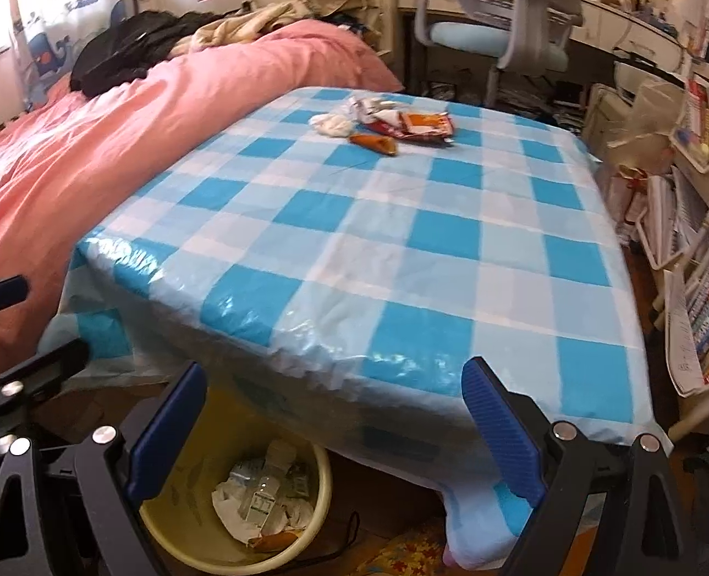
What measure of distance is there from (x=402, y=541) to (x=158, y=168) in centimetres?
59.6

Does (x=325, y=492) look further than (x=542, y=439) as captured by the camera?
Yes

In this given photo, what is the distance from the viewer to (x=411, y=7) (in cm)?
97.6

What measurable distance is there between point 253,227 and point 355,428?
6.89 inches

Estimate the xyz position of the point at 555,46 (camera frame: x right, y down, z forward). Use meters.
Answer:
(0.520, -0.592, 0.571)

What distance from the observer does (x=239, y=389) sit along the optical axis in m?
0.261

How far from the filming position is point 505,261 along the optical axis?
232 mm

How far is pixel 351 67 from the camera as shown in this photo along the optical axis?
727 mm

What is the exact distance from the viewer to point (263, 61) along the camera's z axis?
1.828 feet

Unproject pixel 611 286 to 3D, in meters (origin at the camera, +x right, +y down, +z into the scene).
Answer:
(0.200, 0.002, 0.206)

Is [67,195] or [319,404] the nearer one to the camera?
[319,404]

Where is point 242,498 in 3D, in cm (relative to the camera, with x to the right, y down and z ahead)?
(-16.0, 31.6, 41.2)

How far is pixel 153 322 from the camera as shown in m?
0.251

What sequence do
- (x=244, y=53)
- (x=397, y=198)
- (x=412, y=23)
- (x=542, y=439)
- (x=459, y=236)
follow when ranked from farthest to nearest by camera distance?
1. (x=412, y=23)
2. (x=244, y=53)
3. (x=397, y=198)
4. (x=459, y=236)
5. (x=542, y=439)

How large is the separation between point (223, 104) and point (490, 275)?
45.0 cm

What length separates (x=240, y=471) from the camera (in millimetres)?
453

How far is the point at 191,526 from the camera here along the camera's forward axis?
314 mm

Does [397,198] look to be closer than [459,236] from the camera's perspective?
No

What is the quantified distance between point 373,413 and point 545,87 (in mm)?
1834

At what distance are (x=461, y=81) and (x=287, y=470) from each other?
1792 mm

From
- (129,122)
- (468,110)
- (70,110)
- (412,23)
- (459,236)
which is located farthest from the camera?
(412,23)

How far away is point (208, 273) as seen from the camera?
22.6 cm

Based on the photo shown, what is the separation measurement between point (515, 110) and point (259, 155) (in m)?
1.500
